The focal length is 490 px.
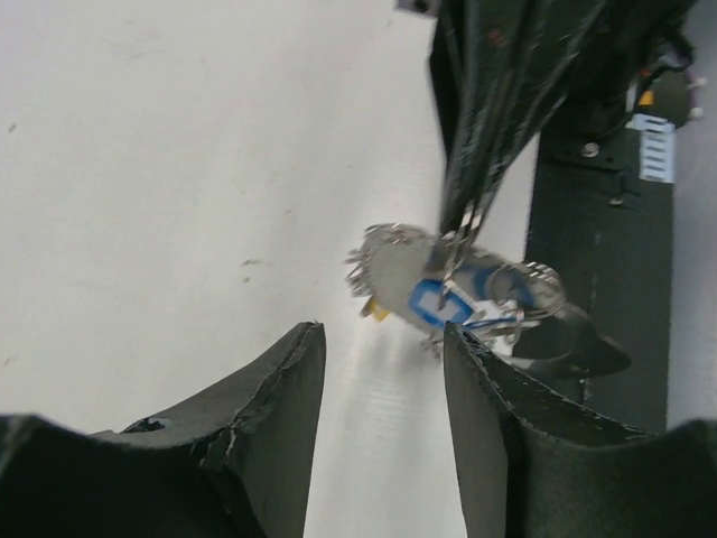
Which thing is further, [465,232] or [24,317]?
[24,317]

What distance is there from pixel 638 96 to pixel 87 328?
54.5 cm

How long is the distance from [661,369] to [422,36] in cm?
38.8

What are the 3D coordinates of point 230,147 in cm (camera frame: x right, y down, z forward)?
(-12.0, -11.5, 46.7)

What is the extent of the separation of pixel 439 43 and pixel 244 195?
0.31 metres

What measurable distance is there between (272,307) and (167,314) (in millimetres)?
89

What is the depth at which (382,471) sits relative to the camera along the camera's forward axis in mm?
369

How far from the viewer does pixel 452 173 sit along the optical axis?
13.9 cm

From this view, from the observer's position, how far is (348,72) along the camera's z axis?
48.9 cm

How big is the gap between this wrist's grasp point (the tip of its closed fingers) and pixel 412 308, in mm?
26

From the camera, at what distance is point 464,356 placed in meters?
0.11

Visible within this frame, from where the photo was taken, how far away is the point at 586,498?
1.84 inches

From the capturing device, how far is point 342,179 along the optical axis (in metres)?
0.45

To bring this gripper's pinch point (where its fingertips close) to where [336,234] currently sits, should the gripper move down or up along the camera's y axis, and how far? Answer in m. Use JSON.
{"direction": "up", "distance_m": 0.050}

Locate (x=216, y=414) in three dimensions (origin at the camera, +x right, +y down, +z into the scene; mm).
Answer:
(-23, 23, 79)

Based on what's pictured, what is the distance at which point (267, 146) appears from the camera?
466mm

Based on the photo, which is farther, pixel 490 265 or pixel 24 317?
pixel 24 317

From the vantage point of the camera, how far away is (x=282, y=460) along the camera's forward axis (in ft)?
0.29

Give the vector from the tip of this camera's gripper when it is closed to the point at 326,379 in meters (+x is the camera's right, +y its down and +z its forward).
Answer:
(-0.033, 0.069, 0.245)

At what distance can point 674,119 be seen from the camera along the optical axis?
455 millimetres

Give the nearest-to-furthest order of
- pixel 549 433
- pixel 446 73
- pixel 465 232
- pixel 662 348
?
pixel 549 433
pixel 465 232
pixel 446 73
pixel 662 348

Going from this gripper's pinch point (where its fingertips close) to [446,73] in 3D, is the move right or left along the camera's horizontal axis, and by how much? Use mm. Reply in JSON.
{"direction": "right", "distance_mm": 23}

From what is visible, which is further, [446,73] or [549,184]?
[549,184]

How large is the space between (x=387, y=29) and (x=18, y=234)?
1.322 feet

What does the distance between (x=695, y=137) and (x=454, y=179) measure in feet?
1.45

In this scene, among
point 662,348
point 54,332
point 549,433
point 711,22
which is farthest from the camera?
point 711,22

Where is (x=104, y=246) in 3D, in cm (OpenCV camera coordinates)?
(-22.4, -2.0, 44.3)
